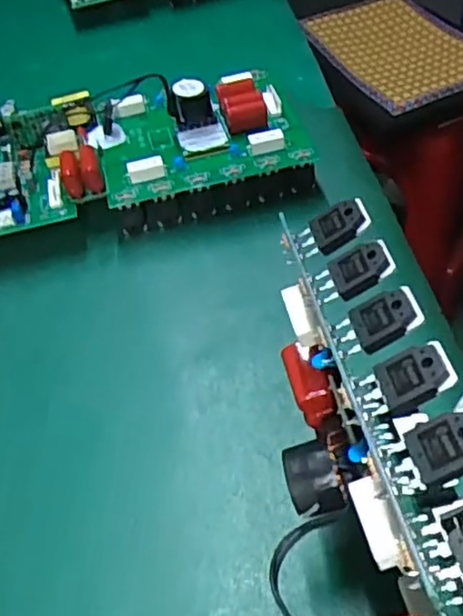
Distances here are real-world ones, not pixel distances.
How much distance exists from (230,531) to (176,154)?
0.242m

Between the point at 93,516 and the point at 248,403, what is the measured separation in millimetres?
90

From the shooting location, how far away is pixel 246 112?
0.424 metres

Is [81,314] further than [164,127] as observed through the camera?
No

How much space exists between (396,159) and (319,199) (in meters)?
0.613

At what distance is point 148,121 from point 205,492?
27.2 centimetres

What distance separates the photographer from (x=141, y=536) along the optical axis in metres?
0.283

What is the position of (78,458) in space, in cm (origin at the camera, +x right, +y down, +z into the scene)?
(-7.1, 7.1, 30.7)

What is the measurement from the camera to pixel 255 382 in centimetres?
33.4

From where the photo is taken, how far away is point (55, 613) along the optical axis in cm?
26.8

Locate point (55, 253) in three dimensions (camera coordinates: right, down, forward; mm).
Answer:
(-111, -34, 414)

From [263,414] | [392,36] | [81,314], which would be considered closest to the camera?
[263,414]

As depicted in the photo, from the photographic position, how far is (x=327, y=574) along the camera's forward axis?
27.2cm

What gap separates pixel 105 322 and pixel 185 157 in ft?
0.402

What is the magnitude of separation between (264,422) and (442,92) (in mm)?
736

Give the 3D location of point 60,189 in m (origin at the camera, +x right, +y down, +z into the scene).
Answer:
(-0.104, -0.072, 0.399)

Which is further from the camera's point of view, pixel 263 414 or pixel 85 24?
pixel 85 24

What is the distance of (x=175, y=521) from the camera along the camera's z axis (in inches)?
11.32

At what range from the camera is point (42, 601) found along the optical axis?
0.272m

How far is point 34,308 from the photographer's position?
1.240ft

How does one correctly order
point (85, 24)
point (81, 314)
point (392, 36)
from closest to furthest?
1. point (81, 314)
2. point (85, 24)
3. point (392, 36)

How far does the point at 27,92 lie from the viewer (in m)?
0.592
